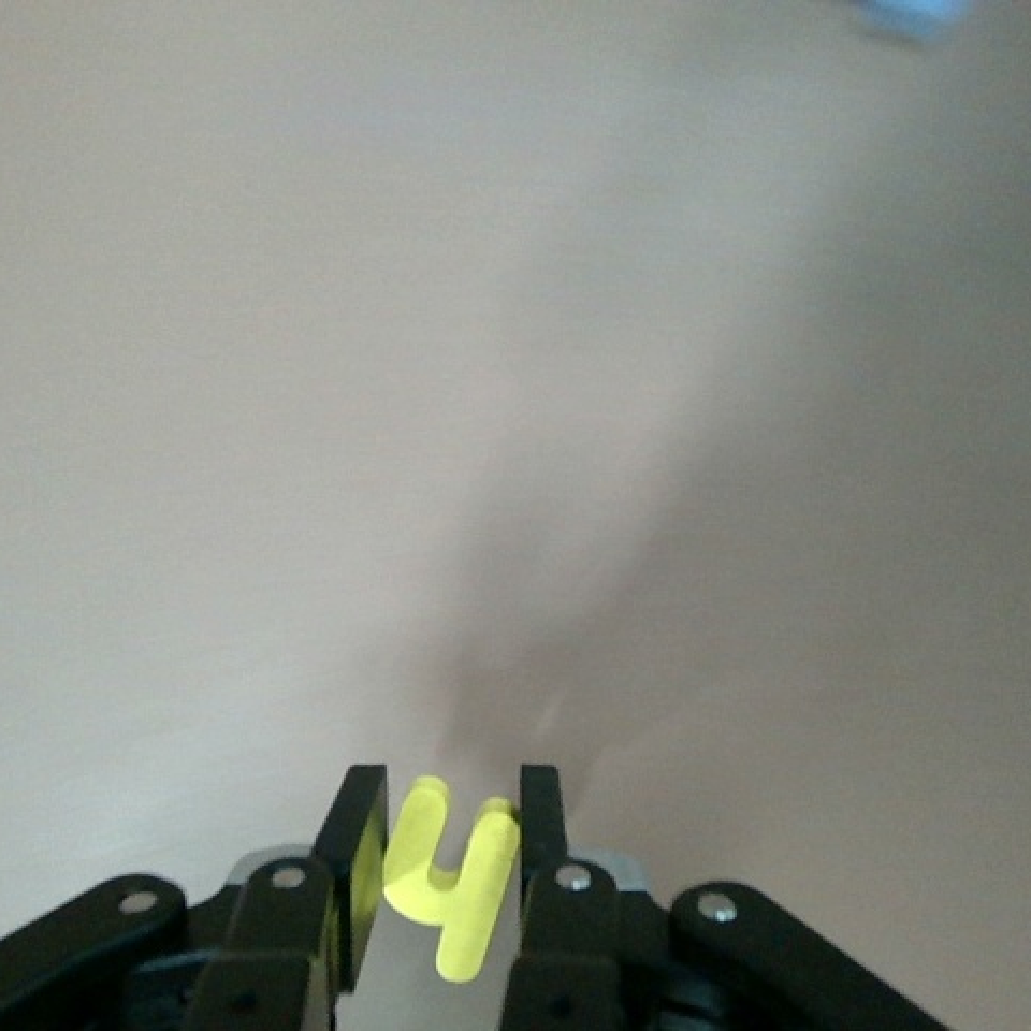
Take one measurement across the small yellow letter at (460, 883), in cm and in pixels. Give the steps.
Physical size ~ 2.2 cm
Edge pixels: (385, 859), (503, 898)
Size in the image = sqrt((503 - 385)**2 + (898 - 859)**2) = 124 px
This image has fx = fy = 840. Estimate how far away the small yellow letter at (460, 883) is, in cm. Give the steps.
Distance = focal length * physical size / size in the image = 840 * 2.2 / 124 = 14.9 cm
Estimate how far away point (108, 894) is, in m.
0.11
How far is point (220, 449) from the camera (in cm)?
18.7
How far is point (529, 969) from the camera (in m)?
0.09
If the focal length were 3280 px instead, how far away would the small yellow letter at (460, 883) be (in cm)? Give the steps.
Distance = focal length * physical size / size in the image = 3280 * 2.2 / 124 = 58.2 cm
